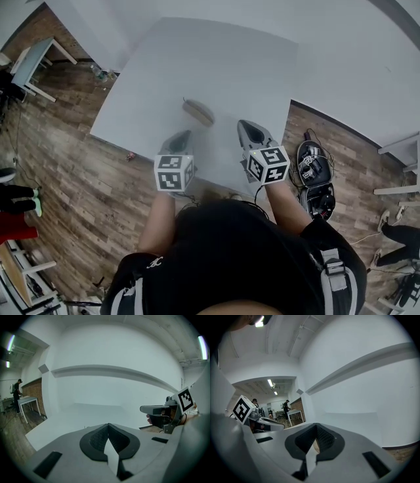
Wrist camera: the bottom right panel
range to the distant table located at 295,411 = 2.77 metres
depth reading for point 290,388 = 4.31 metres
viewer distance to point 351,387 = 0.66 metres
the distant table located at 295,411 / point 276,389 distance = 3.18 metres
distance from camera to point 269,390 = 4.12 metres
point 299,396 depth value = 2.38 metres
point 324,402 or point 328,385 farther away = point 324,402
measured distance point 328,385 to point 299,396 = 1.74 metres
